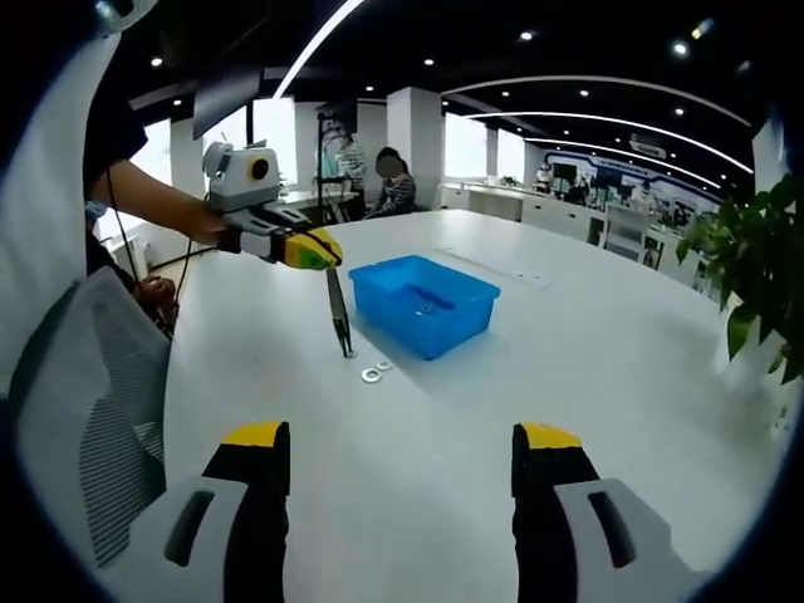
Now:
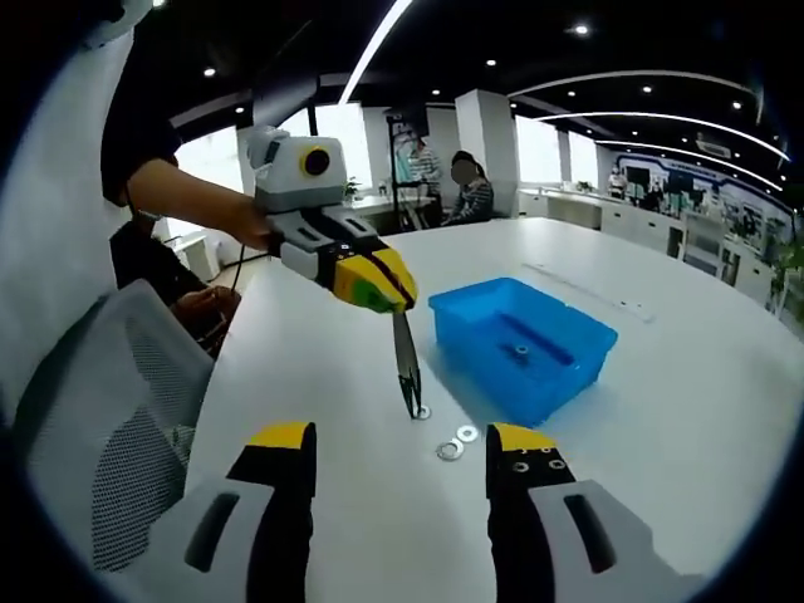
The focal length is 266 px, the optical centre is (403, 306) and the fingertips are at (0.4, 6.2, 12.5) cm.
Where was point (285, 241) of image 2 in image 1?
[243, 231]
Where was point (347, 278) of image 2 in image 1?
[294, 249]
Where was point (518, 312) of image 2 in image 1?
[423, 283]
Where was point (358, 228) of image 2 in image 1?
[293, 216]
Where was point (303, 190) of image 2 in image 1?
[249, 192]
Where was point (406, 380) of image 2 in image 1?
[339, 322]
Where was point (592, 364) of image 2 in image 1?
[479, 314]
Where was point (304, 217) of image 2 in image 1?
[252, 213]
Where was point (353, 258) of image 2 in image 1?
[296, 236]
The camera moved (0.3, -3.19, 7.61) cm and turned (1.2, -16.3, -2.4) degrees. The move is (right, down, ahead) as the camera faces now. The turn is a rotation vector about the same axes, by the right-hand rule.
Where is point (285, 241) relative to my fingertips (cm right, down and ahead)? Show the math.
In image 1: (243, 231)
Lens distortion: too large to triangulate
Estimated depth ≈ 17.2 cm
Right of the camera ≈ -8.4 cm
Down from the camera ≈ -4.6 cm
Offset = (right, down, depth) − fingertips = (-8.4, -4.6, 17.2) − (0.4, 6.2, 12.5) = (-8.8, -10.8, 4.7) cm
Is that point where the fingertips would close? no
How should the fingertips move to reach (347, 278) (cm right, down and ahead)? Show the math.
In image 1: (294, 249)
Lens distortion: too large to triangulate
Estimated depth ≈ 16.1 cm
Right of the camera ≈ -3.5 cm
Down from the camera ≈ -1.8 cm
Offset = (right, down, depth) − fingertips = (-3.5, -1.8, 16.1) − (0.4, 6.2, 12.5) = (-3.9, -8.0, 3.6) cm
Is that point where the fingertips would close? no
